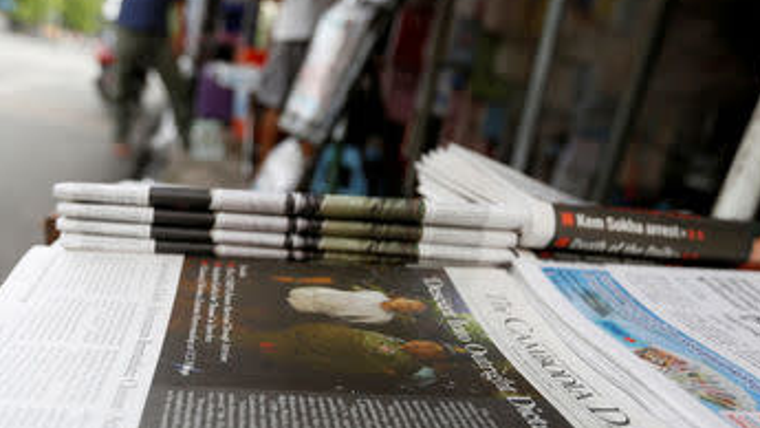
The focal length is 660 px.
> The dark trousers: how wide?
0.37 m.
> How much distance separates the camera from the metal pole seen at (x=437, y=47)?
2.59 m.
